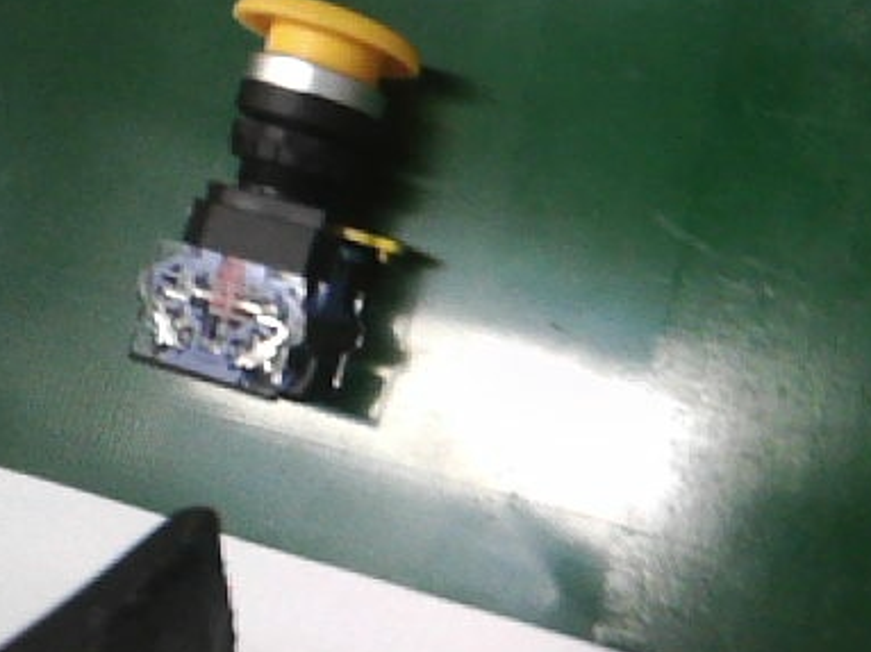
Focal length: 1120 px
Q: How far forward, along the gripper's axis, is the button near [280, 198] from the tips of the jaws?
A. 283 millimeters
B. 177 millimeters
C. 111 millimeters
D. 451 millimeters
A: C.
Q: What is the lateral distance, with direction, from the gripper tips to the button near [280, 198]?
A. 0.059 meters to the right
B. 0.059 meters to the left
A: B.
